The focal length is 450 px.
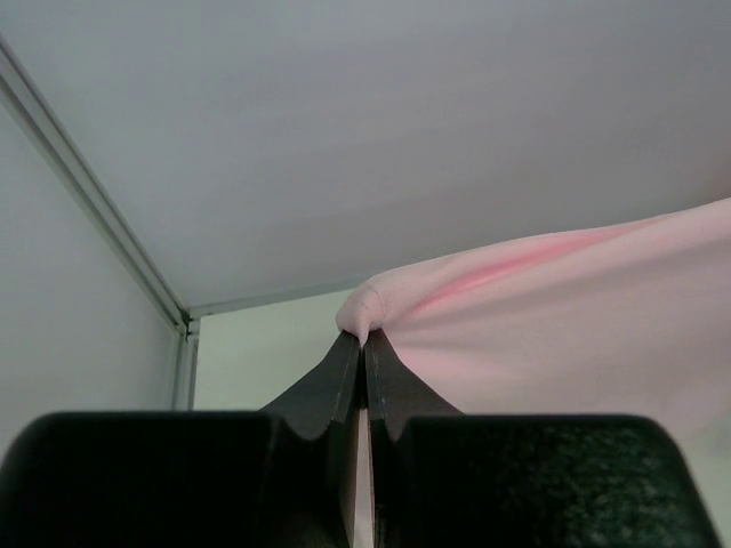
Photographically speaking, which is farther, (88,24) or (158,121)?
(158,121)

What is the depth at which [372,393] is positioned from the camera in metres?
0.088

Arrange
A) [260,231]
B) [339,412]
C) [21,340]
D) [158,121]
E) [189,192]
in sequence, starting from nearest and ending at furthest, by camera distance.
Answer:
[339,412]
[21,340]
[158,121]
[189,192]
[260,231]

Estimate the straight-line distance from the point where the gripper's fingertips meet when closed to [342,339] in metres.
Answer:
0.024

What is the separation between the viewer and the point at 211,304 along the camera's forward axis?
822mm

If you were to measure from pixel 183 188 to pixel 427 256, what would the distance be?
0.428m

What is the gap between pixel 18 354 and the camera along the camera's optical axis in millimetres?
435

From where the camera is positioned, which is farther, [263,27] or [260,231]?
[260,231]

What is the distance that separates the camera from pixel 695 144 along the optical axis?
729mm

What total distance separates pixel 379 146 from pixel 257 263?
291 mm

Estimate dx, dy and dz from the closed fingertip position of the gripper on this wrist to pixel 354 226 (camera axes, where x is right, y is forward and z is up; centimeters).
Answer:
(-2.1, 58.8, 10.7)

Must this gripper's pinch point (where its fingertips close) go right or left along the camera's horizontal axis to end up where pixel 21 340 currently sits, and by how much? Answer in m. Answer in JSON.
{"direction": "left", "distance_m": 0.344}

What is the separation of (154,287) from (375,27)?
0.528 meters

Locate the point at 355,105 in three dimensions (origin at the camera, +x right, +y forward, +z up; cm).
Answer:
(-1.7, 57.7, 22.7)

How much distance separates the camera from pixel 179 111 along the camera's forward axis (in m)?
0.543

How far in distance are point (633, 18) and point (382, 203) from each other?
40.3 cm

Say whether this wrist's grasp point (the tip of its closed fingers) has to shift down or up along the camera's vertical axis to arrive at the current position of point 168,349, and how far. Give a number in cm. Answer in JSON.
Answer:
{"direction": "down", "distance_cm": 10.3}

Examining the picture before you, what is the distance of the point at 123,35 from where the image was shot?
47.3cm

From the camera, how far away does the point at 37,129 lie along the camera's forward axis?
509 millimetres

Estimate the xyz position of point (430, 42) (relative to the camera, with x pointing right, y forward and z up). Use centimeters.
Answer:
(7.4, 53.3, 28.6)

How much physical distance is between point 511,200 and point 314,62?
1.305ft

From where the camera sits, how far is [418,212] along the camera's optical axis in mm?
737

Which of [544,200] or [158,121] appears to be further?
[544,200]

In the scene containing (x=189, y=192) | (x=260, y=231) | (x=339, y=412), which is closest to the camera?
(x=339, y=412)

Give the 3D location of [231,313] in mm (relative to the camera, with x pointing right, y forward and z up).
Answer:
(-247, 806, -58)

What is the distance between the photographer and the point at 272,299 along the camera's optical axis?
820 millimetres

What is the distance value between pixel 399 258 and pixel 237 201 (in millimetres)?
304
